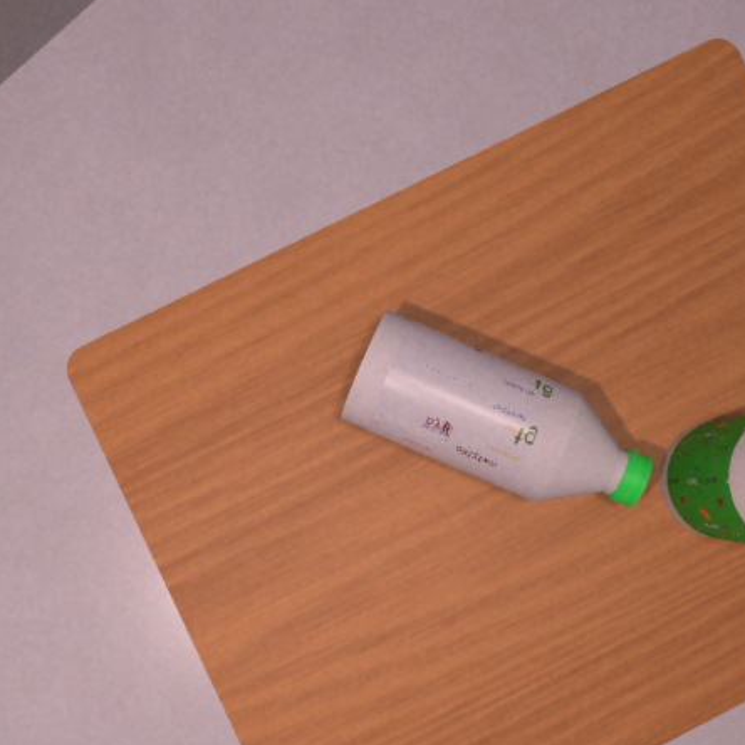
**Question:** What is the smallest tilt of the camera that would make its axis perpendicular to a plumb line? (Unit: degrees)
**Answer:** 84

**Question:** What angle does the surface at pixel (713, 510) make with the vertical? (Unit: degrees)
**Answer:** 0

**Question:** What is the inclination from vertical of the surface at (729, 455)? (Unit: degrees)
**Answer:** 0

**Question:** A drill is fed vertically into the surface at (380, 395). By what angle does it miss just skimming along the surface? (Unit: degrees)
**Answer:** 63

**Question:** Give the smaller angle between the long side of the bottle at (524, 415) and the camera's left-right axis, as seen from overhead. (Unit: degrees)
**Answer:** 23

